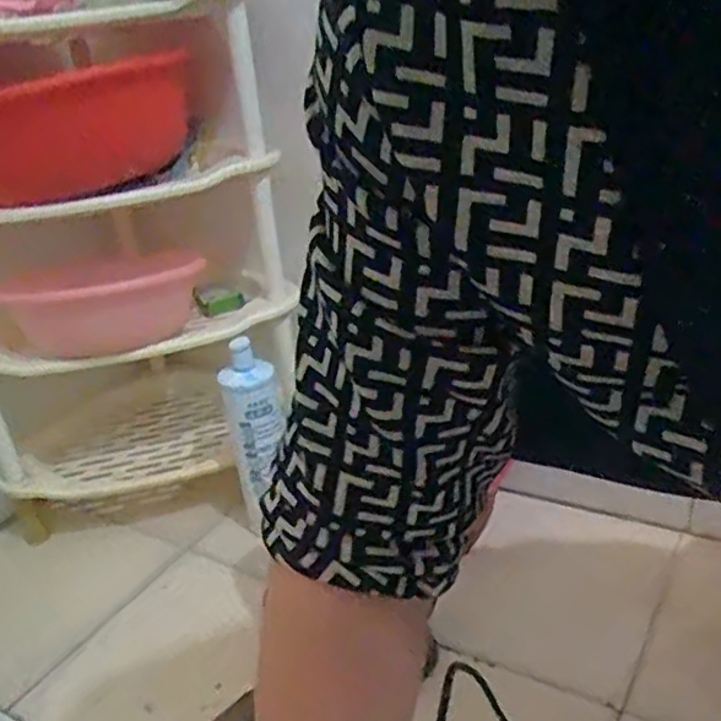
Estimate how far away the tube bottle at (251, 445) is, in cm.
100.3
